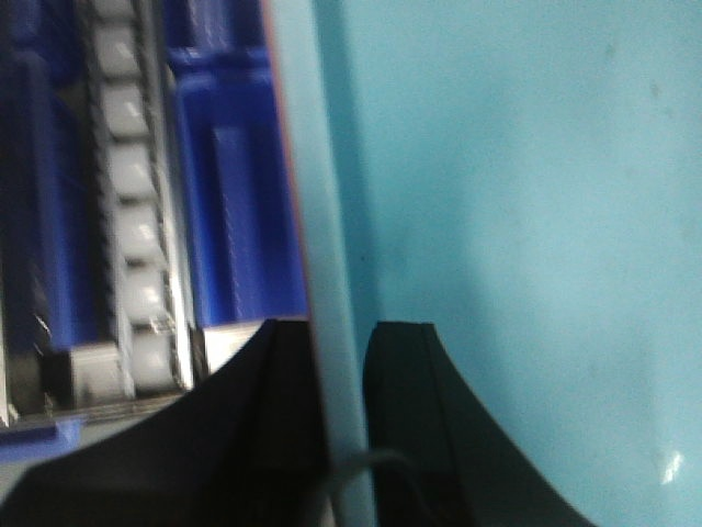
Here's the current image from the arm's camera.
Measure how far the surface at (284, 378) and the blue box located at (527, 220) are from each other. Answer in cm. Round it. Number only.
11

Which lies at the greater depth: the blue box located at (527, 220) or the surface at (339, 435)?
blue box located at (527, 220)

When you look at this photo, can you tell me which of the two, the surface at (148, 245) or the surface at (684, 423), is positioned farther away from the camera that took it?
surface at (148, 245)

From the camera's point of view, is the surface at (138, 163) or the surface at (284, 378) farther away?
surface at (138, 163)

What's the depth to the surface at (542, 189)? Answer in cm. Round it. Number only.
17

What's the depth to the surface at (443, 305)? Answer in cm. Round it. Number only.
17

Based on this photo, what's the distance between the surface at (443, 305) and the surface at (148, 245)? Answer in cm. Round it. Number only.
20

